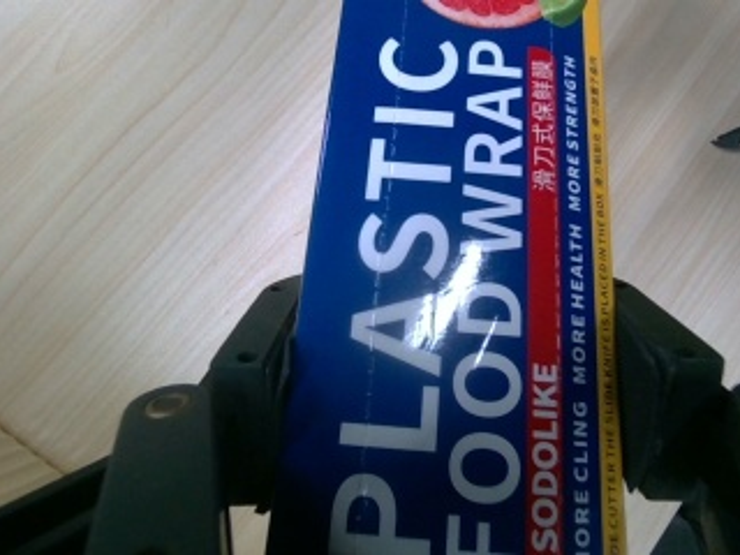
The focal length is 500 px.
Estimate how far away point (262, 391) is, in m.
0.073
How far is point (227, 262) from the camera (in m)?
0.271
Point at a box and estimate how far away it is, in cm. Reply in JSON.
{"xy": [452, 456], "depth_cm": 7.9}
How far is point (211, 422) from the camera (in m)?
0.065
